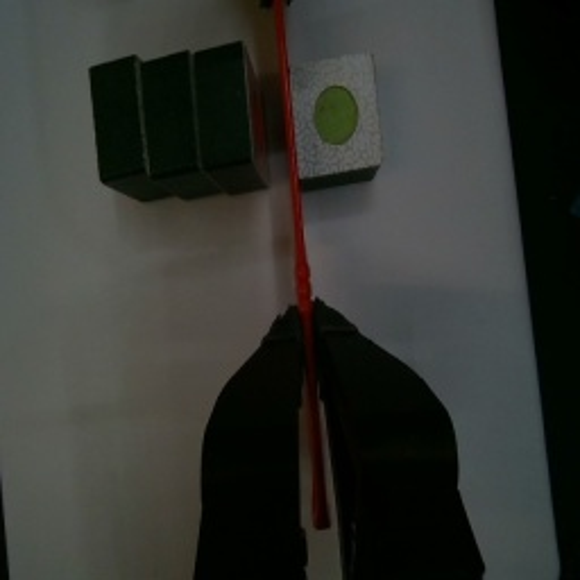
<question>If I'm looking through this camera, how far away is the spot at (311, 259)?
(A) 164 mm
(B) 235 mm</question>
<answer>A</answer>
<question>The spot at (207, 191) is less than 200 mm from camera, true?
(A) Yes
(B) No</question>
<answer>A</answer>
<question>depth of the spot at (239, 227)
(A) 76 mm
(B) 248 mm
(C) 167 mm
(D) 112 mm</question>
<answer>C</answer>
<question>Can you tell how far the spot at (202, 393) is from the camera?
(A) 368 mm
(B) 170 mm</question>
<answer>B</answer>
